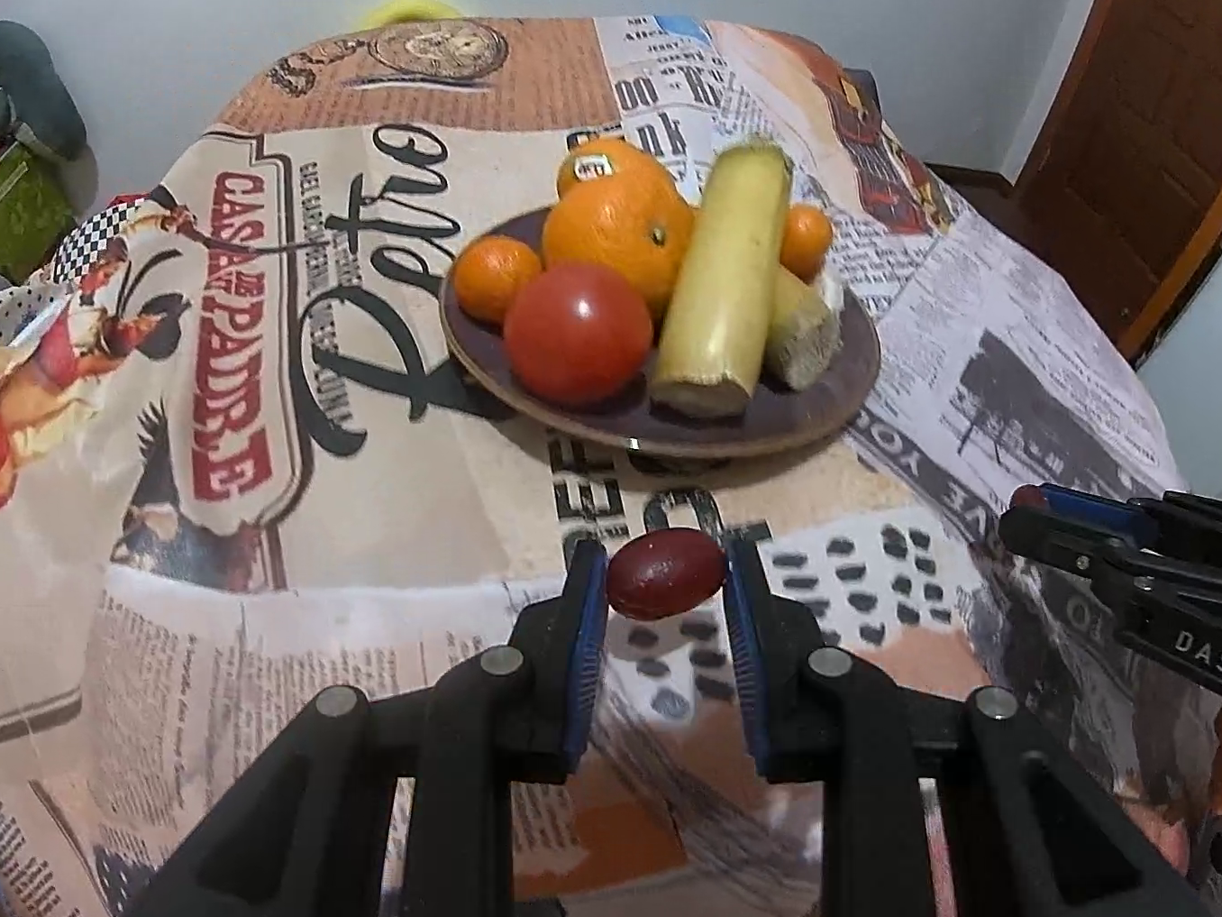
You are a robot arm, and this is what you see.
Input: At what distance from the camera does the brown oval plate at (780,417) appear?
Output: About 20.0 centimeters
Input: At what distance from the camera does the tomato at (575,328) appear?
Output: About 16.9 centimeters
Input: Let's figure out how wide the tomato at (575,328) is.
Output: About 4.9 centimeters
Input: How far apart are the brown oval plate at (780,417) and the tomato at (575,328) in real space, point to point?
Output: About 8.2 centimeters
